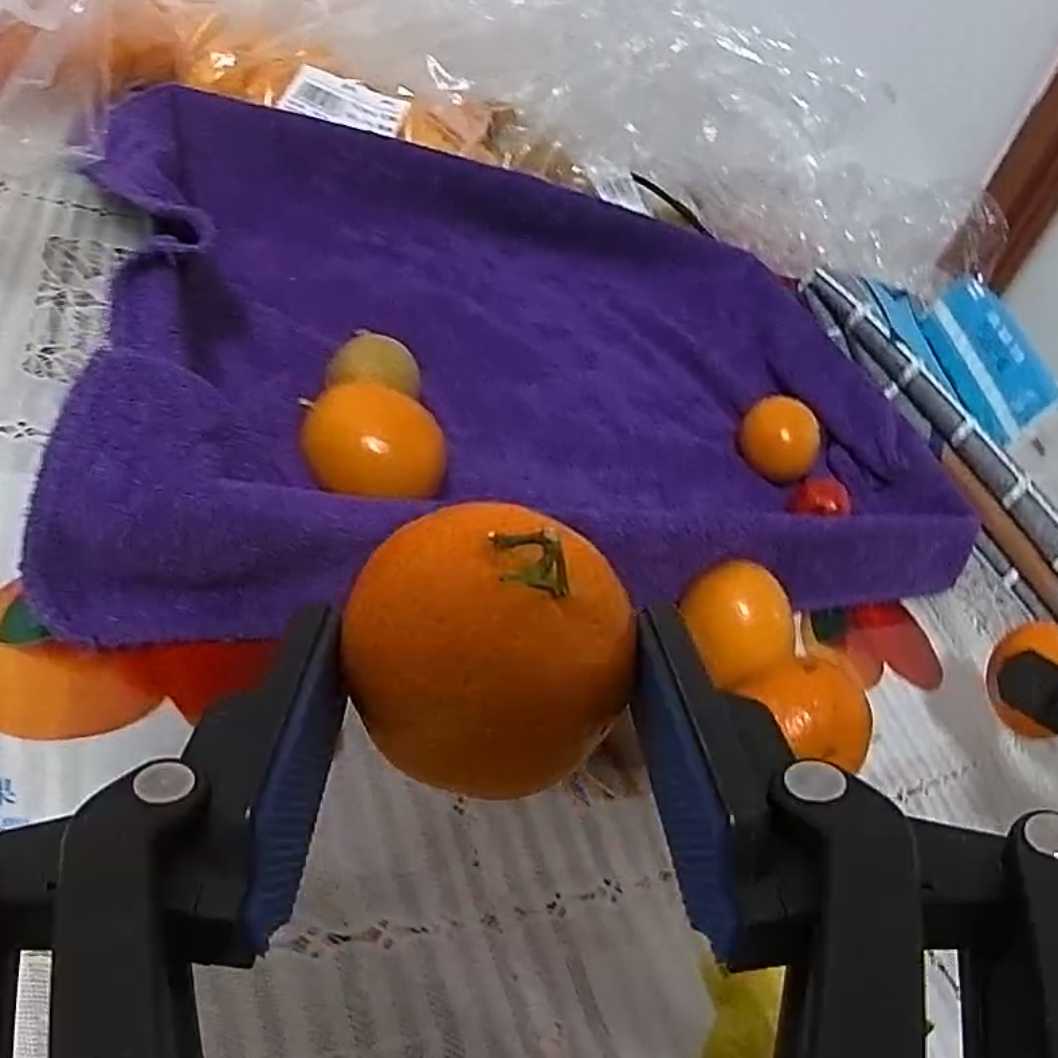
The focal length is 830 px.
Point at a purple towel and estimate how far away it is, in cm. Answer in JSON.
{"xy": [592, 347], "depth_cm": 33.9}
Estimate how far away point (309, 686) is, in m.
0.096
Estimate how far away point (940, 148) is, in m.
0.646
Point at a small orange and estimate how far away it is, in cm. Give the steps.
Pixel: (368, 437)
Edges: (299, 437), (444, 442)
Span in pixels = sqrt((444 - 299)**2 + (442 - 437)**2) = 145 px
Real span ~ 3.5 cm
Depth = focal length * real span / span in pixels = 830 * 3.5 / 145 = 20.0 cm
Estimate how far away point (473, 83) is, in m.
0.422
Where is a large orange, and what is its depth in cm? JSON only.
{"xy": [488, 624], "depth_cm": 10.2}
